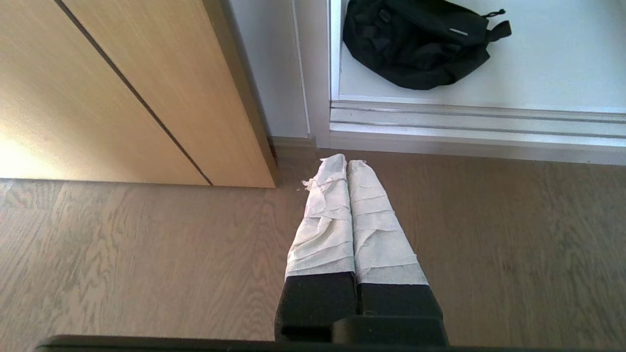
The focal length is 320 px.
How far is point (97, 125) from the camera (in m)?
0.541
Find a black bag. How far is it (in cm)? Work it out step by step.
Location: (418, 39)
Edge pixels: (346, 44), (486, 44)
Span in pixels = 486 - 346 = 140 px
Physical span ≈ 34.7 cm
Depth = focal length · physical span / span in pixels = 320 · 34.7 / 140 = 79.3 cm
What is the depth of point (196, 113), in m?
0.493
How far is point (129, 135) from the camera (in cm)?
56.7
